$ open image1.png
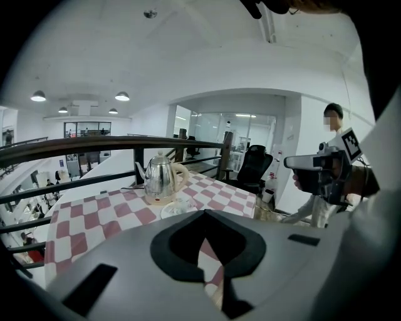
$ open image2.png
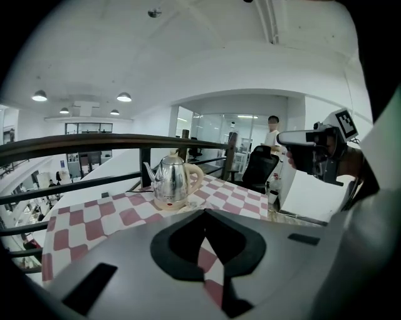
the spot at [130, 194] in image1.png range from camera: 1.3 ft
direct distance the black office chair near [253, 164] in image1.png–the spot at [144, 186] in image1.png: 4.7 ft
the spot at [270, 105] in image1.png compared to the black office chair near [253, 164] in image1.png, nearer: The black office chair near [253, 164] in image1.png
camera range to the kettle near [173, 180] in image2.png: 1.1 ft
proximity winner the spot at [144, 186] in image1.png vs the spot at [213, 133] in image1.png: The spot at [144, 186] in image1.png
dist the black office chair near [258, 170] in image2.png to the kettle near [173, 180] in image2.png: 4.4 ft
